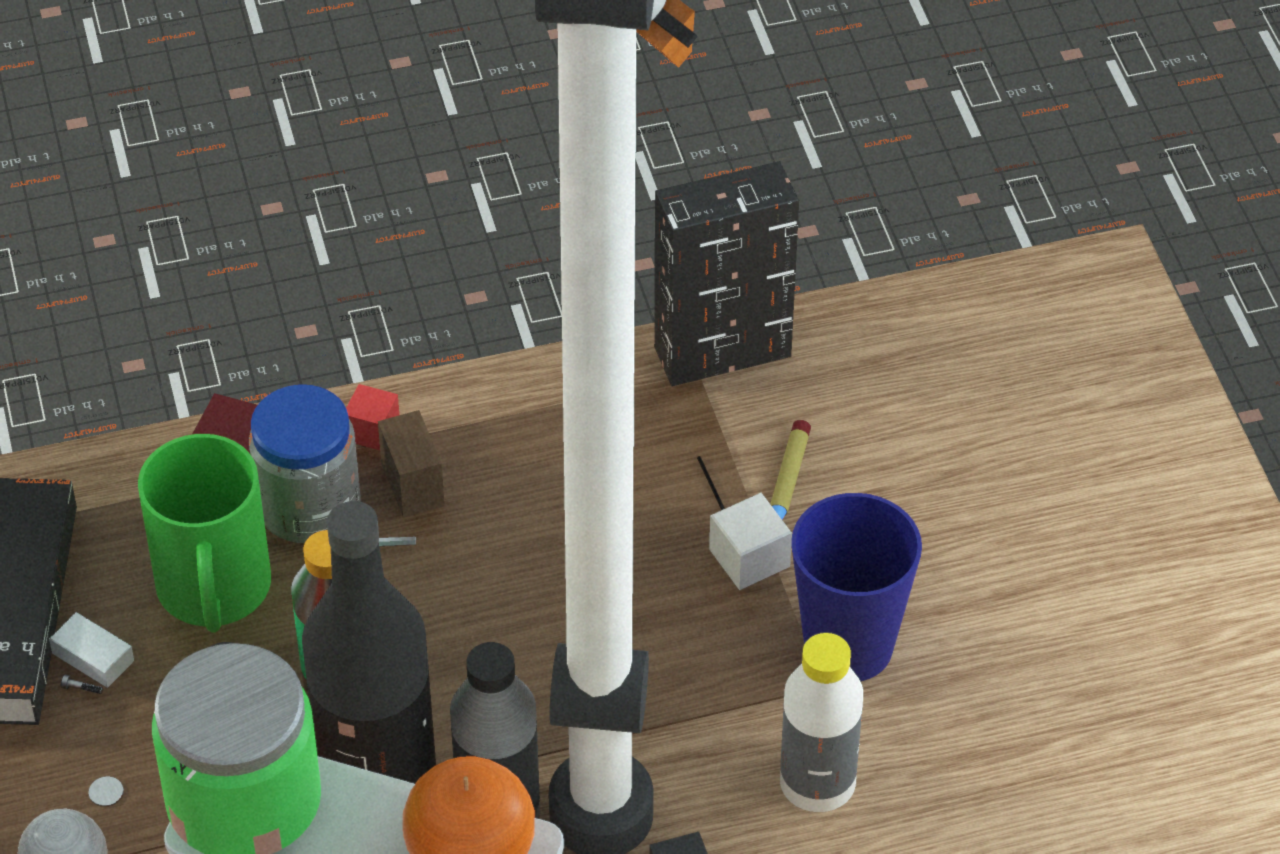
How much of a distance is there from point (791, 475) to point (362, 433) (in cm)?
30.5

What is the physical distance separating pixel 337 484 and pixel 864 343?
416 millimetres

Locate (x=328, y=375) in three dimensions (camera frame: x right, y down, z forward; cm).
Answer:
(-31.8, -5.3, 359.9)

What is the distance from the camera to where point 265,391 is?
11.762 feet

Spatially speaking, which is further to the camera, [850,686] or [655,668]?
[655,668]

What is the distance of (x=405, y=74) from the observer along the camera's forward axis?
152.62 inches

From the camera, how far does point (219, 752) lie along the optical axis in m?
1.913

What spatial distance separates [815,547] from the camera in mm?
2352

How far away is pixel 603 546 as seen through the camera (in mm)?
2068

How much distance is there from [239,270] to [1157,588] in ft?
4.941

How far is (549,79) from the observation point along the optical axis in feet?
12.702

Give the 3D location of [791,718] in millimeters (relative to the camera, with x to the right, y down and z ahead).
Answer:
(97, 186, 2249)

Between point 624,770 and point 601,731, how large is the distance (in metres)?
0.056

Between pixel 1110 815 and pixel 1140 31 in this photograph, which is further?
pixel 1140 31

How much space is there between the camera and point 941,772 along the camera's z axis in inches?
91.81

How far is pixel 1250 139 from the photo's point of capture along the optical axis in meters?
3.813

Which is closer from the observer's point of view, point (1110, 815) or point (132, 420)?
point (1110, 815)

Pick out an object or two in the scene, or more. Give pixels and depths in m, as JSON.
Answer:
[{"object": "block", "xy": [411, 463], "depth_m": 2.436}, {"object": "mug", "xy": [216, 552], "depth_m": 2.345}]
